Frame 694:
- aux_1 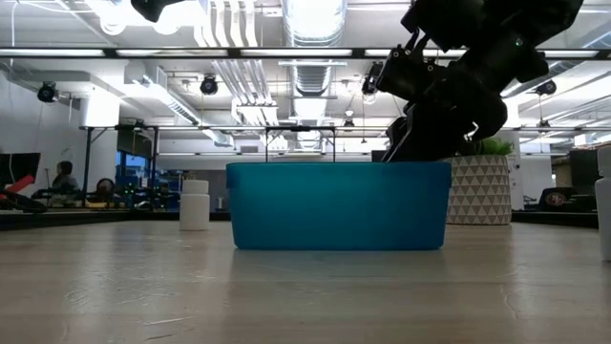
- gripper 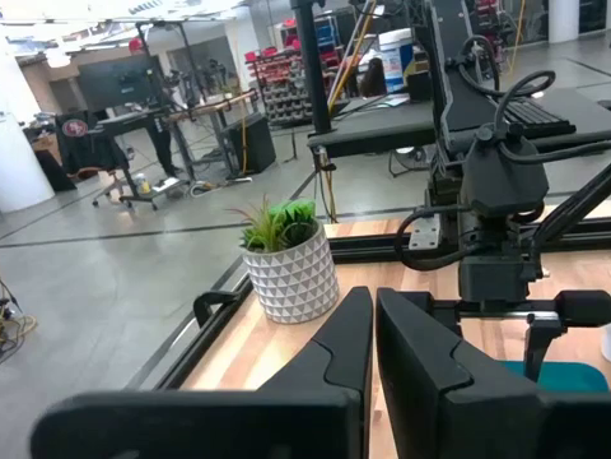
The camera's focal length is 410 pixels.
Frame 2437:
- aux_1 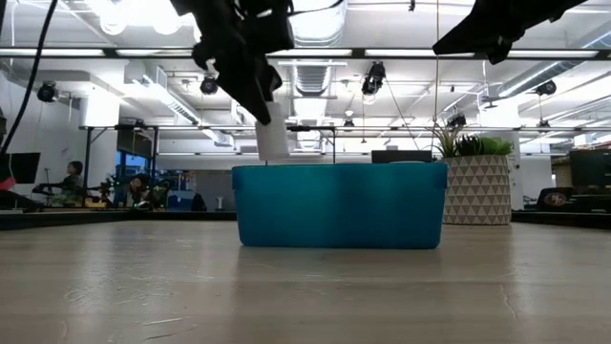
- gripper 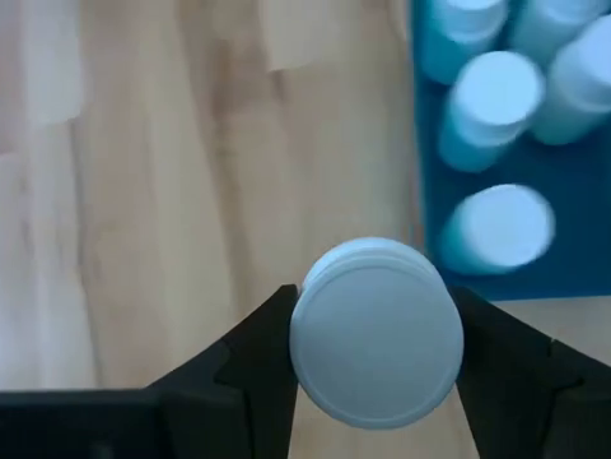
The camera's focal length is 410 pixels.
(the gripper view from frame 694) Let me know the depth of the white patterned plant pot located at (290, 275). 23.7 in
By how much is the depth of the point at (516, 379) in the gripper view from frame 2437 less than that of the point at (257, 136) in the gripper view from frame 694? 158.2 in
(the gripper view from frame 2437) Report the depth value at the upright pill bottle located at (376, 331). 3.5 in
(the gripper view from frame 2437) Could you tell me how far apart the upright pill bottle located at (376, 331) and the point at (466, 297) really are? 1.0 in
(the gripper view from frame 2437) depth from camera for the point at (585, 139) 9.5 in
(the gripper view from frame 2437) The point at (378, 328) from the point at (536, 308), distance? 7.5 in
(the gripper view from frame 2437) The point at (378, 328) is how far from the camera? 3.5 in
